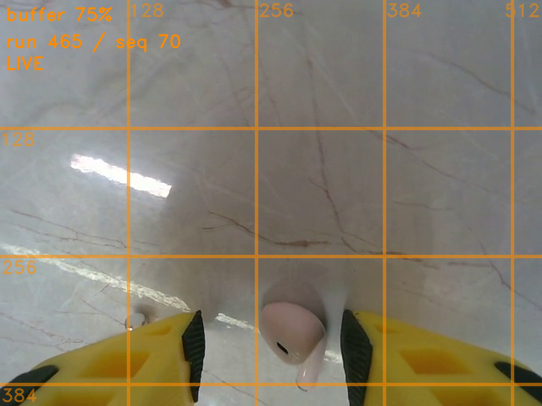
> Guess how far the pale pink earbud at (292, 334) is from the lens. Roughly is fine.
9 centimeters
